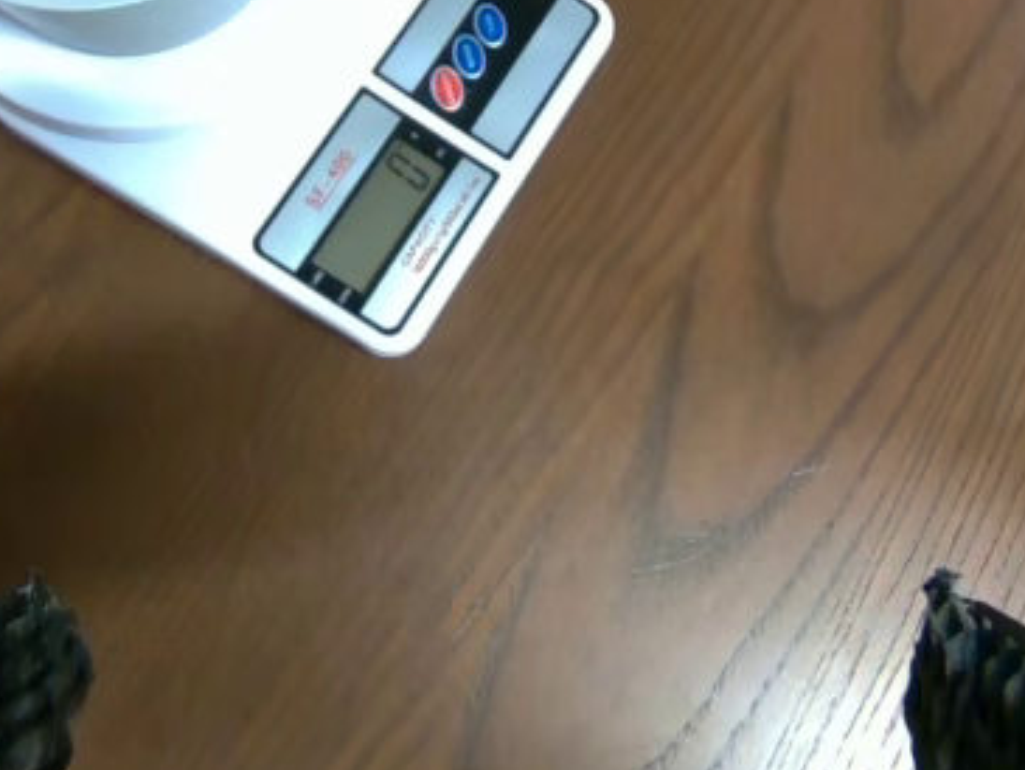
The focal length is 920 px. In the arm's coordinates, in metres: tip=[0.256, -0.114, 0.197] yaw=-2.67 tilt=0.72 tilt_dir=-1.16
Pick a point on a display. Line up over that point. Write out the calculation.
Display: pixel (400, 184)
Where the gripper would land: (466, 598)
Error right in the picture ~ -0.026 m
Error up in the picture ~ 0.132 m
Picture right, in the arm's axes = (cos(yaw), sin(yaw)) = (cos(-2.67), sin(-2.67)) = (-0.891, -0.454)
Picture up, in the arm's axes = (-sin(yaw), cos(yaw)) = (0.454, -0.891)
Move = error right * picture right + error up * picture up = -0.026 * (-0.891, -0.454) + 0.132 * (0.454, -0.891) = (0.083, -0.106) m
Target = tip + move = (0.256, -0.114) + (0.083, -0.106) = (0.339, -0.220) m
Distance to move = sqrt(0.083**2 + (-0.106)**2) = 0.135 m
Lined up to begin with (within 0.02 m)? 0.135 >= 0.02, so no
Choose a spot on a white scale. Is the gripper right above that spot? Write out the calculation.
White scale: pixel (324, 139)
Where the gripper would land: (466, 598)
Error right in the picture ~ -0.051 m
Error up in the picture ~ 0.146 m
Picture right, in the arm's axes = (cos(yaw), sin(yaw)) = (cos(-2.67), sin(-2.67)) = (-0.891, -0.454)
Picture up, in the arm's axes = (-sin(yaw), cos(yaw)) = (0.454, -0.891)
Move = error right * picture right + error up * picture up = -0.051 * (-0.891, -0.454) + 0.146 * (0.454, -0.891) = (0.112, -0.107) m
Target = tip + move = (0.256, -0.114) + (0.112, -0.107) = (0.368, -0.221) m
Distance to move = sqrt(0.112**2 + (-0.107)**2) = 0.155 m
Lined up (within 0.02 m)? 0.155 >= 0.02, so no
